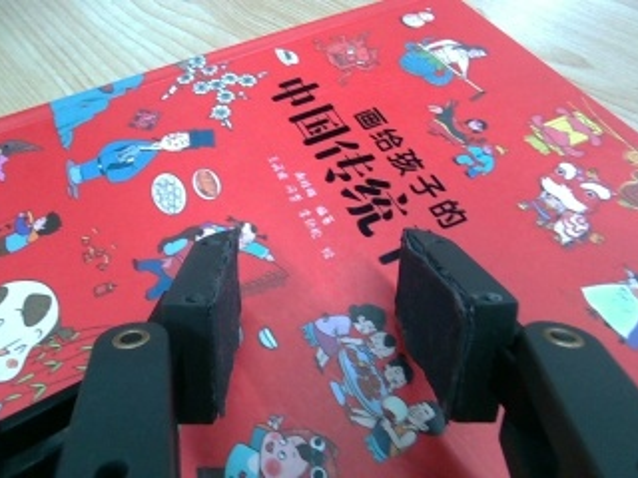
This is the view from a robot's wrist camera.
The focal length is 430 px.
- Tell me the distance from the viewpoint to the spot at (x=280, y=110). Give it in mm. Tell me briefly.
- From where the picture was taken, the spot at (x=280, y=110) is about 154mm away.
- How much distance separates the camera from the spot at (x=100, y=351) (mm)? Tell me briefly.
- In this image, the depth of the spot at (x=100, y=351) is roughly 57mm.
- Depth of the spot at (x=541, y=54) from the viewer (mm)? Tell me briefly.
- The spot at (x=541, y=54) has a depth from the camera of 189mm.
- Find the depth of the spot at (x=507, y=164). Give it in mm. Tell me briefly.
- The distance between the lens and the spot at (x=507, y=164) is 141mm.
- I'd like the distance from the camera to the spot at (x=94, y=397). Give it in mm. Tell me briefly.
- The camera is separated from the spot at (x=94, y=397) by 49mm.
